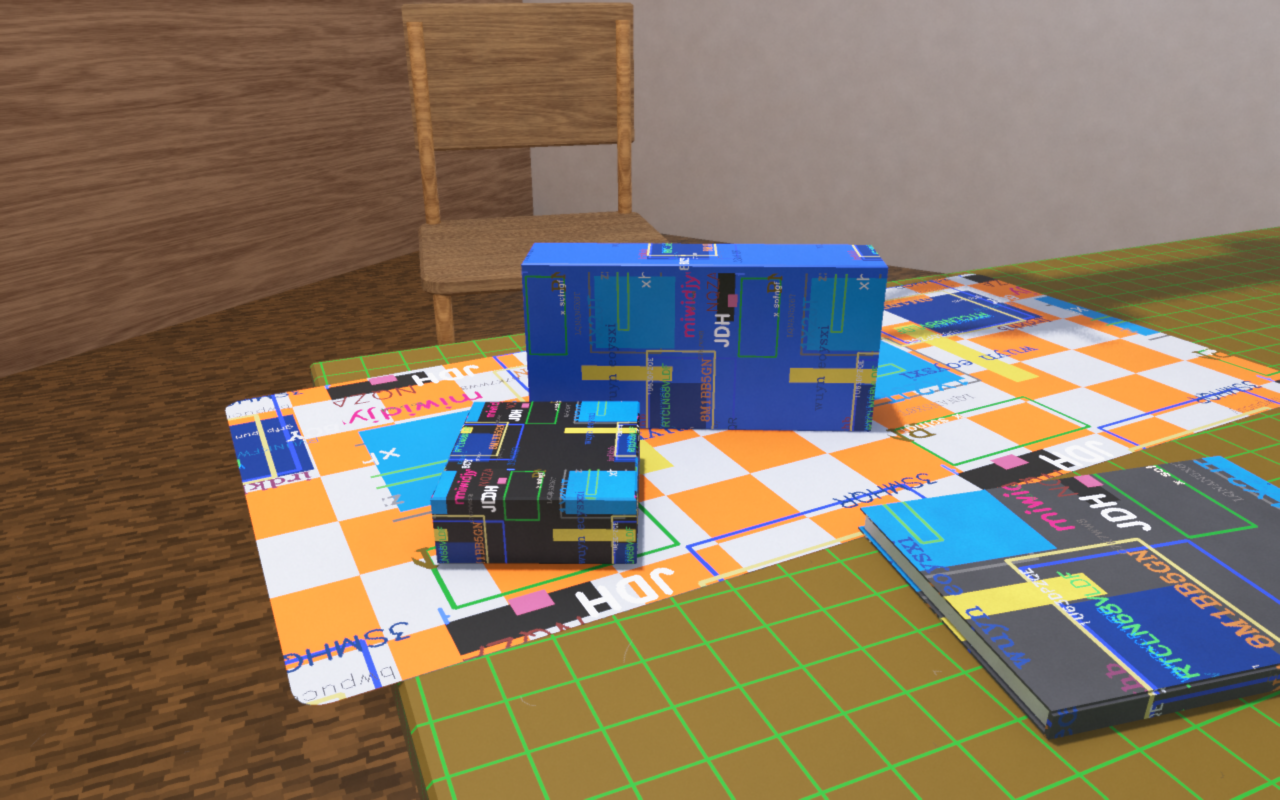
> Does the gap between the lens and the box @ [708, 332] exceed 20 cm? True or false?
True
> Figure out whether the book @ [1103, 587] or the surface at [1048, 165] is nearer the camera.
The book @ [1103, 587]
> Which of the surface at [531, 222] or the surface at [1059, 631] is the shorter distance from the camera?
The surface at [1059, 631]
